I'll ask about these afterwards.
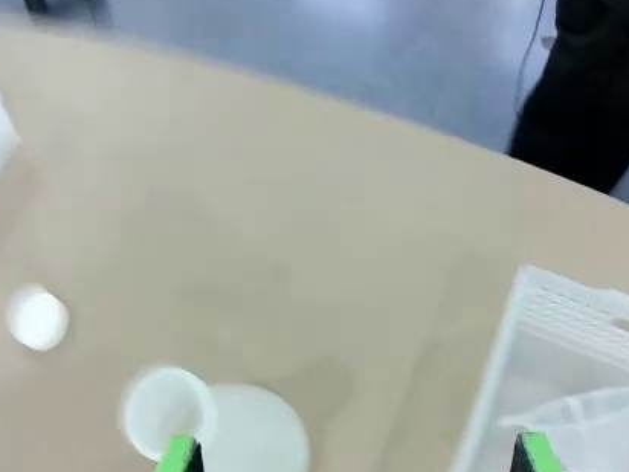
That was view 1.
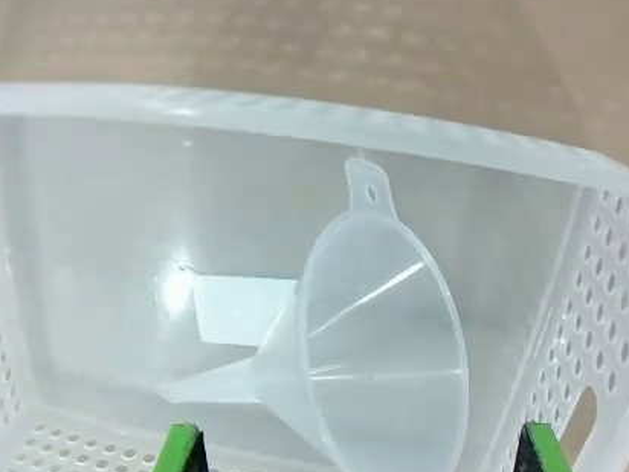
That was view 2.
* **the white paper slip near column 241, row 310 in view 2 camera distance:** 0.241 m.
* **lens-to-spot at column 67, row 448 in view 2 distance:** 0.271 m.
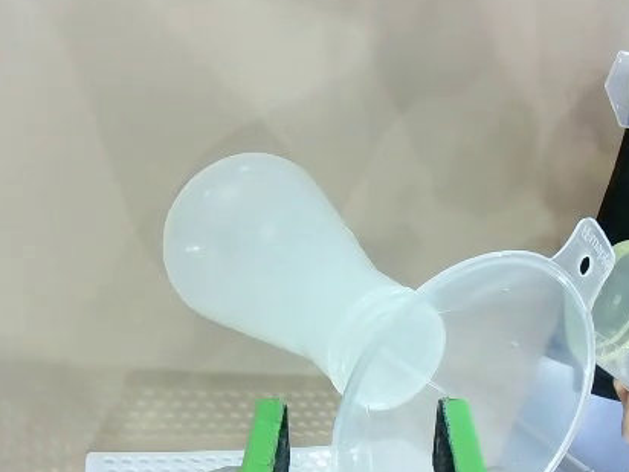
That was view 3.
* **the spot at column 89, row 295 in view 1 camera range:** 0.483 m.
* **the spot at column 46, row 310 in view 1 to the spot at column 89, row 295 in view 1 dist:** 0.044 m.
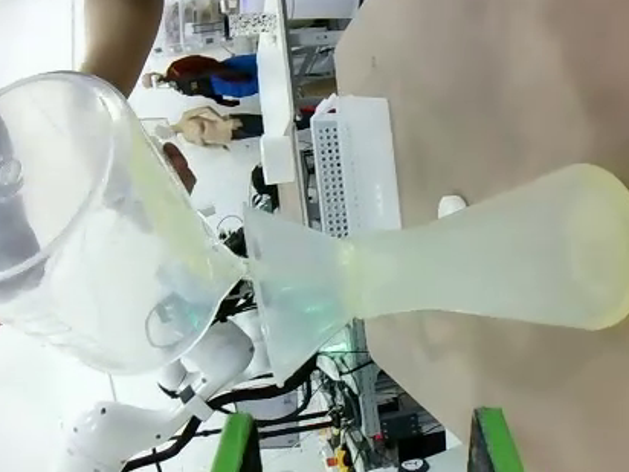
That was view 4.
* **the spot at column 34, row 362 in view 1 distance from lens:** 0.459 m.
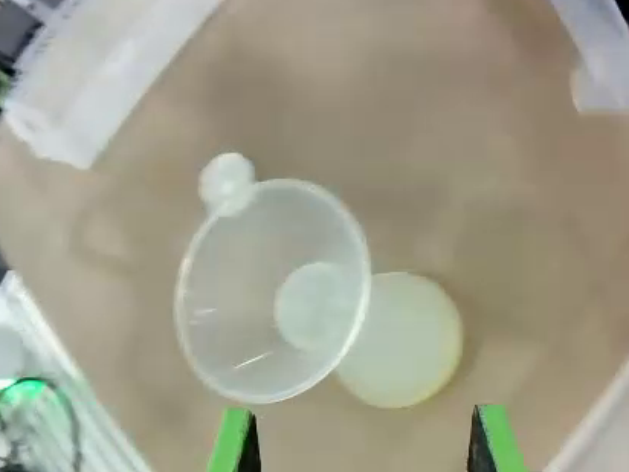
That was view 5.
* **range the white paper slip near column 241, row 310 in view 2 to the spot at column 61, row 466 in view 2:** 0.140 m.
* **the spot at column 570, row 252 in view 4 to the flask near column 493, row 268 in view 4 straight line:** 0.045 m.
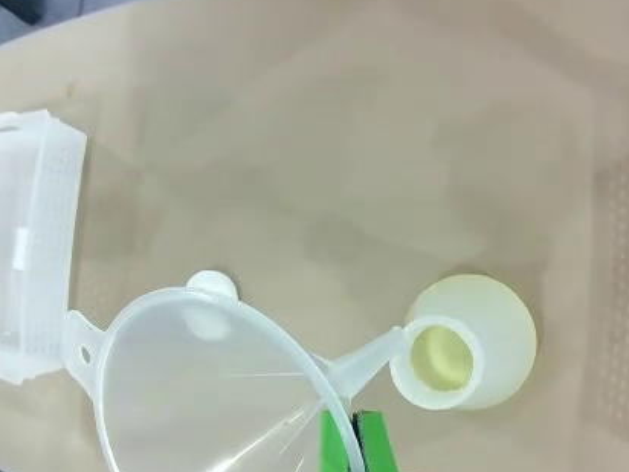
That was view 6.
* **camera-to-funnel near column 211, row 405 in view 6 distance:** 0.176 m.
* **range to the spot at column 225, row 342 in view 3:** 0.352 m.
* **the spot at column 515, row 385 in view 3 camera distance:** 0.167 m.
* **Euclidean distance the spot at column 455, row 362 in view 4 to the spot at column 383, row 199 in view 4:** 0.247 m.
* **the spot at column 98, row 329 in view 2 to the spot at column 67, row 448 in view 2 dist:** 0.076 m.
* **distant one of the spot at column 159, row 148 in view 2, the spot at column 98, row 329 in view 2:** The spot at column 98, row 329 in view 2.
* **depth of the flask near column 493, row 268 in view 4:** 0.279 m.
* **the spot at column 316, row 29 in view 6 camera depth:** 0.495 m.
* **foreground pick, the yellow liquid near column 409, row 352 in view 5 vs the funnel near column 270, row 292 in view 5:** The funnel.
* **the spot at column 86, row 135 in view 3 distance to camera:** 0.282 m.
